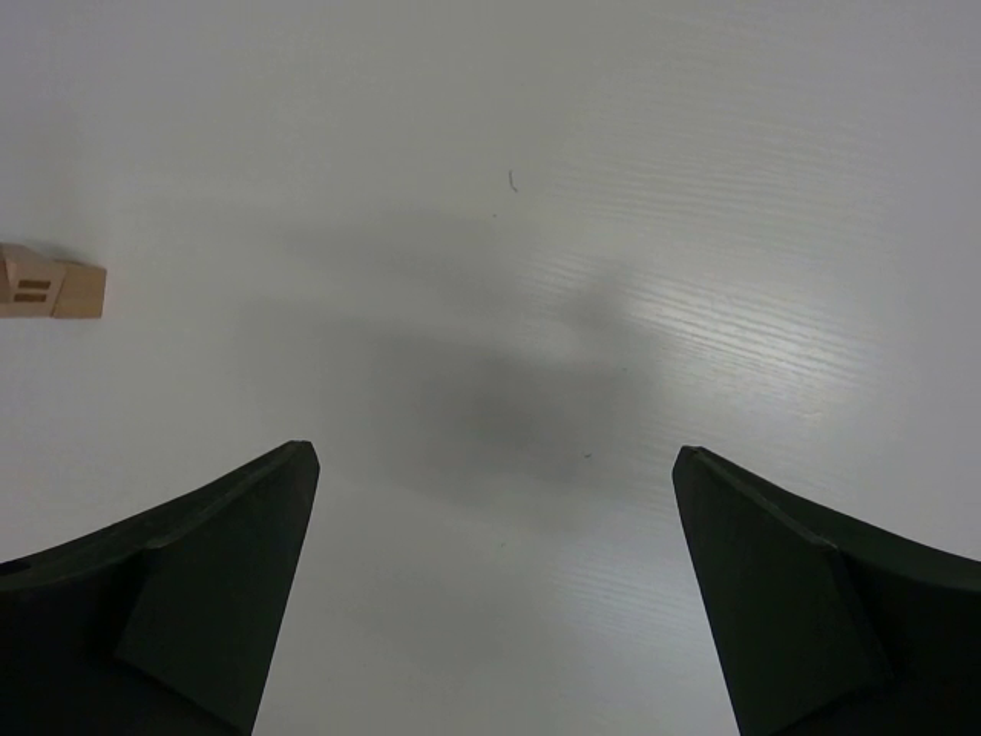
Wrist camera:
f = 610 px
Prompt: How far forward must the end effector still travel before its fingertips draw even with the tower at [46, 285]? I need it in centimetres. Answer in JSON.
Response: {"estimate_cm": 16.5}

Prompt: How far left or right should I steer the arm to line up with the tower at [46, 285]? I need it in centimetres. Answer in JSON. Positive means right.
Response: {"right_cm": -23.7}

